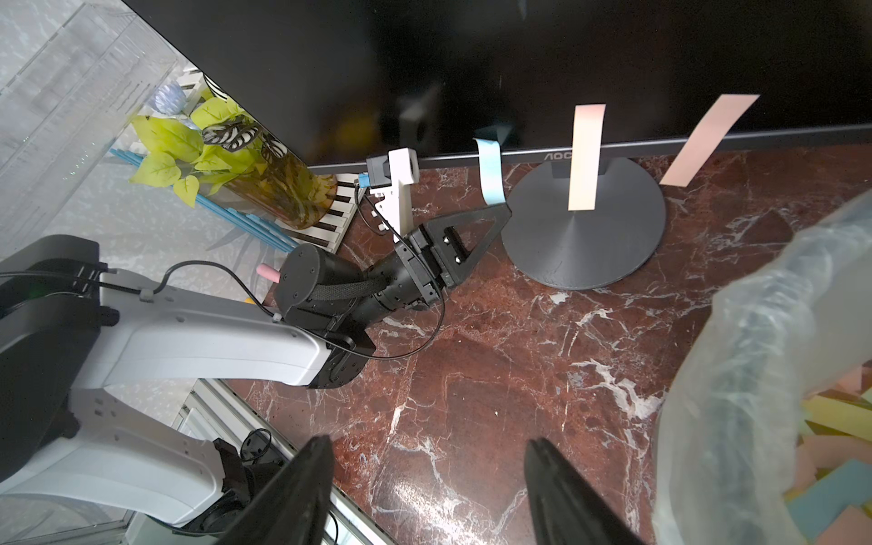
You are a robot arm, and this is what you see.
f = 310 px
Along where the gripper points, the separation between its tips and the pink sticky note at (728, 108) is 15.9 cm.
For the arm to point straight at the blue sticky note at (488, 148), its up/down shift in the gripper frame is 5.9 cm up.
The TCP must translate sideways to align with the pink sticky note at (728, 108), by 19.3 cm right.
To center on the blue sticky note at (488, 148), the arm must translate right.
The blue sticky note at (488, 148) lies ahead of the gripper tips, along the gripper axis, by 23.6 cm.
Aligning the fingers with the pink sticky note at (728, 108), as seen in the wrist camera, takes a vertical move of 8.9 cm up.
